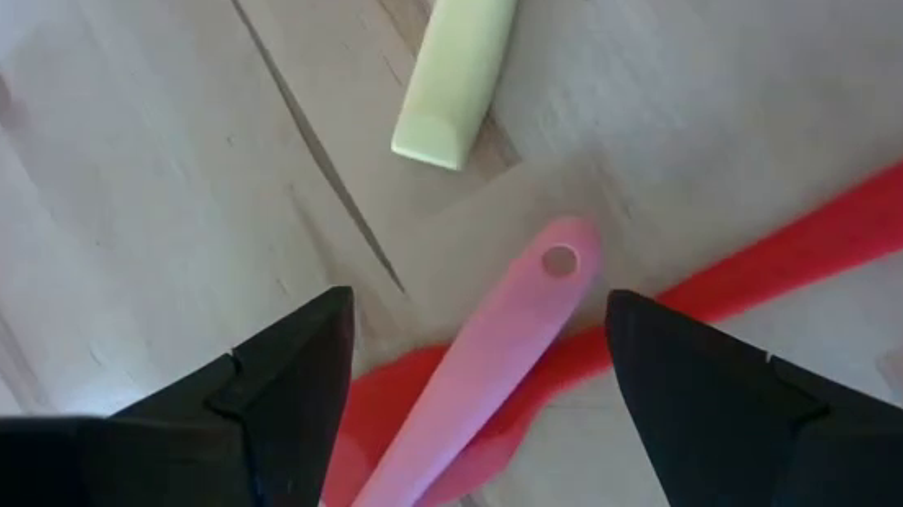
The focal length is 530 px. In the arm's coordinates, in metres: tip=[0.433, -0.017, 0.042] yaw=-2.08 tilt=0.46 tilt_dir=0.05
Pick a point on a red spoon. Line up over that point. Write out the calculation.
Red spoon: at (894, 211)
Spot straight below the gripper: (493, 302)
Gap right in the picture ≈ 0.085 m
Gap up in the picture ≈ 0.020 m
Picture right, in the arm's axes = (cos(yaw), sin(yaw)) = (cos(-2.08), sin(-2.08)) = (-0.487, -0.873)
Picture up, in the arm's axes = (-sin(yaw), cos(yaw)) = (0.873, -0.487)
Move = gap right · picture right + gap up · picture up = 0.085 · (-0.487, -0.873) + 0.020 · (0.873, -0.487) = (-0.024, -0.084) m
New position = tip + move = (0.433, -0.017) + (-0.024, -0.084) = (0.409, -0.101) m
Distance to move = √((-0.024)² + (-0.084)²) = 0.087 m
Already lined up (within 0.02 m)? 0.087 ≥ 0.02, so no
